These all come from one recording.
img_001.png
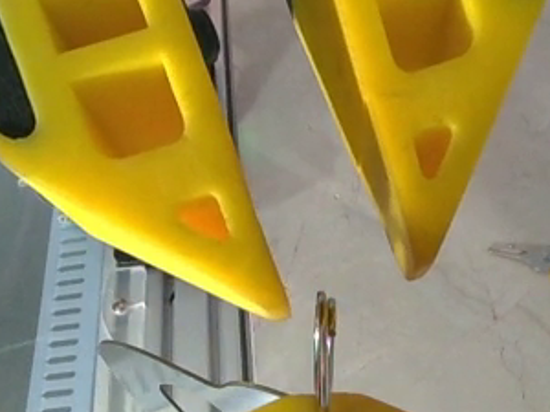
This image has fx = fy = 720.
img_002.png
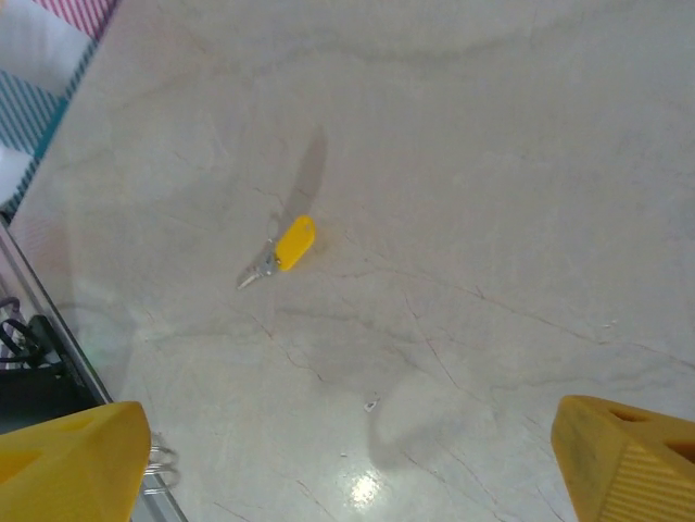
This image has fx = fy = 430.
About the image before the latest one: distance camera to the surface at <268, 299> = 88 mm
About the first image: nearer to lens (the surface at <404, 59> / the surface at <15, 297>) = the surface at <404, 59>
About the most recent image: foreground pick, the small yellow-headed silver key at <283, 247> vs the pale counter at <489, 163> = the pale counter
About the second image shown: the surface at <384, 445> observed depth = 247 mm
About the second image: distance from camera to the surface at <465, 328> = 236 mm
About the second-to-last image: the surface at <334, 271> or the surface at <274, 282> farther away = the surface at <334, 271>
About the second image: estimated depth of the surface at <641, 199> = 205 mm
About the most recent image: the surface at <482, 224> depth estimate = 241 mm
